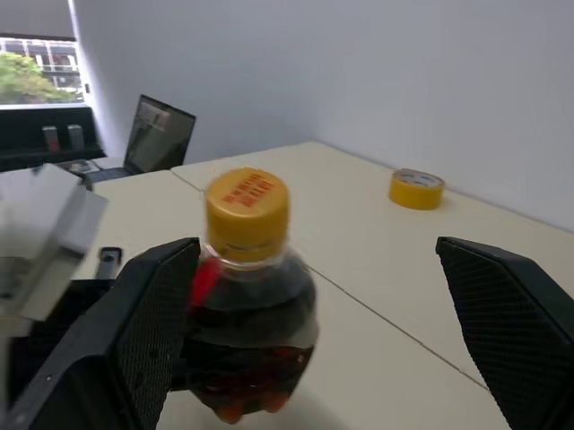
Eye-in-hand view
camera proximity point column 413, row 376 vs point column 231, row 229: point column 231, row 229
which nearer the yellow cap near column 247, row 206 vs point column 545, row 385: point column 545, row 385
straight-line distance point column 413, row 376 to the yellow cap near column 247, row 206: 246 millimetres
which farther point column 361, row 278 vs point column 244, row 325: point column 361, row 278
measured distance point column 361, row 278 to point column 244, row 325: 291 millimetres
dist point column 498, row 324 to point column 51, row 278: 119 millimetres
